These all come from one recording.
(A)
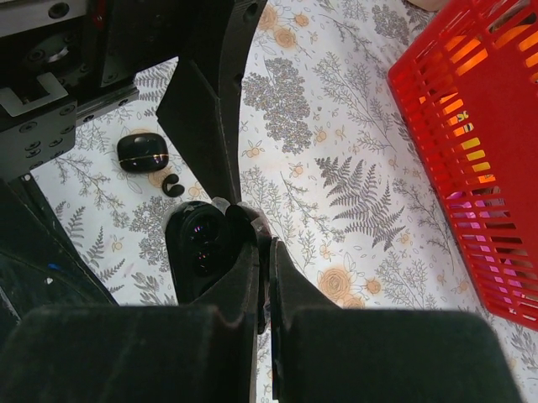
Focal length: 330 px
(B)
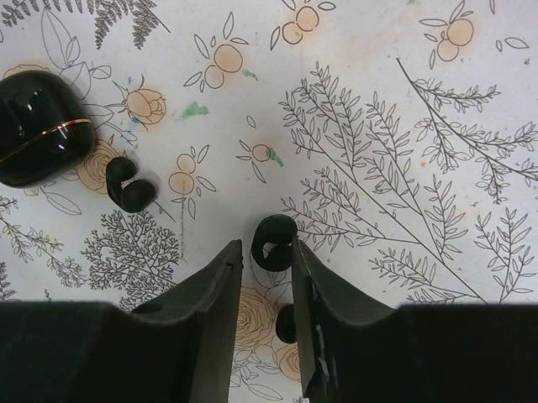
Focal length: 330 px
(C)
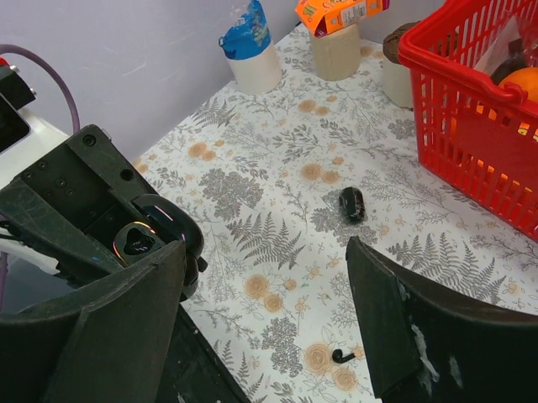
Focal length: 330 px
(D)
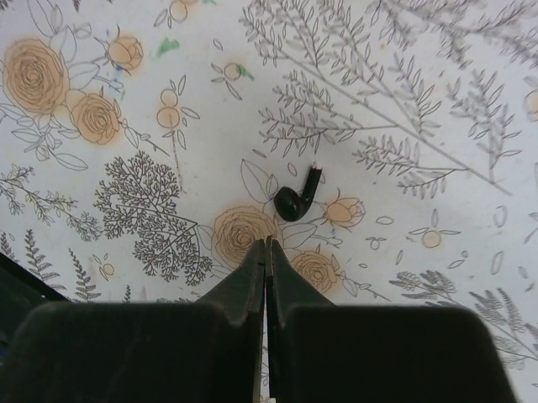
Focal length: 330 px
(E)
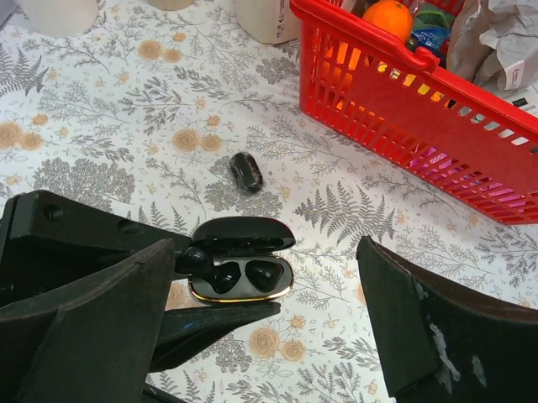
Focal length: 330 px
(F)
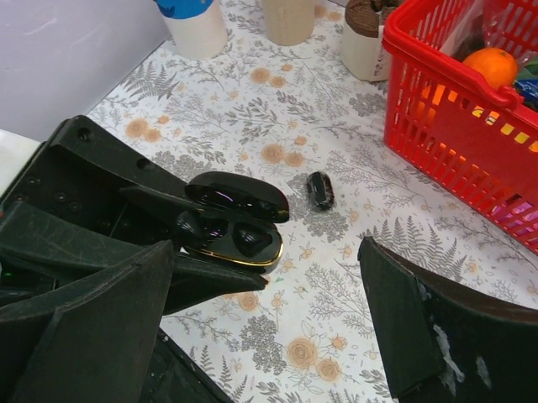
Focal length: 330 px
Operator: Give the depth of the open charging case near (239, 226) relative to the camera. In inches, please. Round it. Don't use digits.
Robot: six inches
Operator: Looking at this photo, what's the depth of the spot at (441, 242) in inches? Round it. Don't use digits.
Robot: nineteen inches
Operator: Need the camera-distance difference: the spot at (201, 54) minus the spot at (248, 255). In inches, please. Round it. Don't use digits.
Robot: twenty-one inches
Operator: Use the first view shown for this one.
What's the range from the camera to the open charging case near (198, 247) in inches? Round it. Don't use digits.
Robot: six inches
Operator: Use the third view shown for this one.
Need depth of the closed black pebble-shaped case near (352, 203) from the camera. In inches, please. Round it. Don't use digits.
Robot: twenty-one inches
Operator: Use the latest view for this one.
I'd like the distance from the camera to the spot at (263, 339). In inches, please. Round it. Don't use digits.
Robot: nineteen inches
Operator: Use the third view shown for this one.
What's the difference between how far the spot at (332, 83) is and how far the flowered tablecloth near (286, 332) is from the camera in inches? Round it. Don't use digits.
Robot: ten inches
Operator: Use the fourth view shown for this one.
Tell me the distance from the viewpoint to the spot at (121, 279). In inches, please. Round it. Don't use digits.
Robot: eight inches
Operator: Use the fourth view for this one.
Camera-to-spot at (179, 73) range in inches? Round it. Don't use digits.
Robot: seven inches
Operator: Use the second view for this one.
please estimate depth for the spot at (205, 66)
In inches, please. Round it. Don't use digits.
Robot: six inches
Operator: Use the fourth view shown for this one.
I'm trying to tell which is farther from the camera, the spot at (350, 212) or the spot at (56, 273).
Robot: the spot at (56, 273)
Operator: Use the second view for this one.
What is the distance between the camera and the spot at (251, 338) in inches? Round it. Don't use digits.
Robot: seven inches
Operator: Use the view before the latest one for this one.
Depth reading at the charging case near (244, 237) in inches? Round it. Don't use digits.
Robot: six inches
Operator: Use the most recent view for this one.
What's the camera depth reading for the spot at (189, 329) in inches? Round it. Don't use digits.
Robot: nineteen inches
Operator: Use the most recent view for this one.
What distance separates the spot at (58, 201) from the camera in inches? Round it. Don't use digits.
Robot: seven inches
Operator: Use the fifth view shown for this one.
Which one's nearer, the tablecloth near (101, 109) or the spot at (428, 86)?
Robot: the spot at (428, 86)
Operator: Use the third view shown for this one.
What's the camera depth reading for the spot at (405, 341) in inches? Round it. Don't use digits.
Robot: three inches
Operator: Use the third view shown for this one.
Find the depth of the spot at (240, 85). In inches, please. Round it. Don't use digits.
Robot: thirty-two inches
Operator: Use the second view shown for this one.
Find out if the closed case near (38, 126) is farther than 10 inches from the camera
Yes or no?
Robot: no
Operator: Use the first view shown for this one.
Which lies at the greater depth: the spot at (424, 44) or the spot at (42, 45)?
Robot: the spot at (424, 44)
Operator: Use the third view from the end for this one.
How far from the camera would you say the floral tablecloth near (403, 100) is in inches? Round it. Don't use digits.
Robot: six inches
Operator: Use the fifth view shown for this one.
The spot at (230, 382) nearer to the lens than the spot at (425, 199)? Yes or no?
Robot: yes
